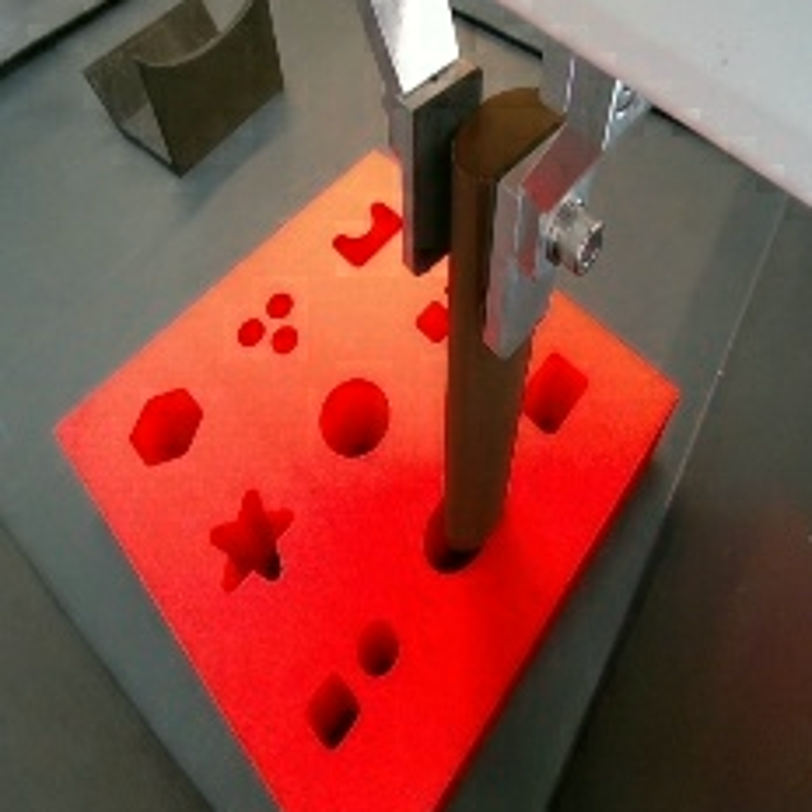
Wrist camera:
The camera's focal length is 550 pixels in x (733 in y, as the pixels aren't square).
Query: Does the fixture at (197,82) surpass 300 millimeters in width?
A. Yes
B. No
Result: B
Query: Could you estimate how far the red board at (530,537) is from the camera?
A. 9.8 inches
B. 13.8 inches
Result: A
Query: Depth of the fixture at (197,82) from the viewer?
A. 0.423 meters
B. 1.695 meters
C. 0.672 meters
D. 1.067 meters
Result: A
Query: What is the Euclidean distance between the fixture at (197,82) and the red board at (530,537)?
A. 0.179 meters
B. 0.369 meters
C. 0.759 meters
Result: B
